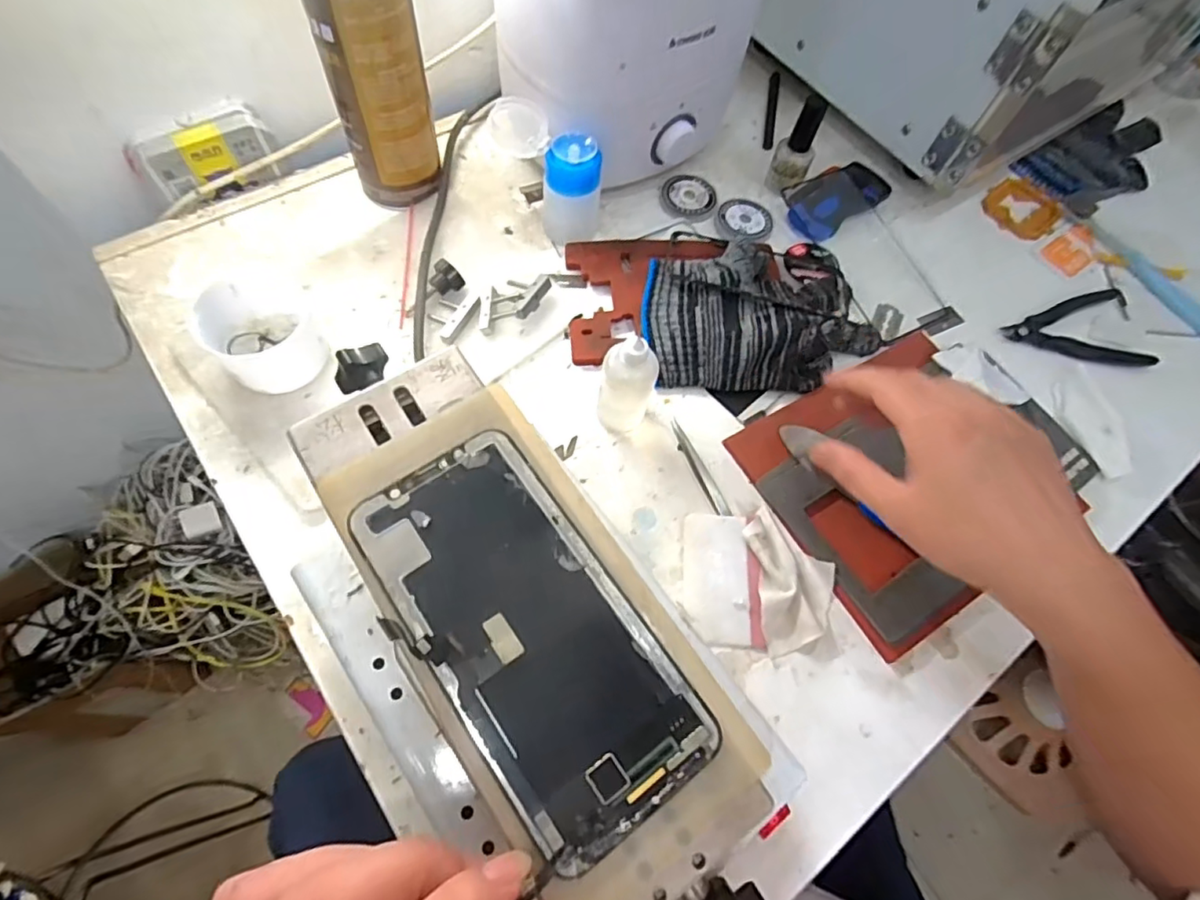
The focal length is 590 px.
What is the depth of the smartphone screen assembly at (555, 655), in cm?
20.1
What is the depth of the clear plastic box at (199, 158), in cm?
44.5
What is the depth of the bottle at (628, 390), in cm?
37.8
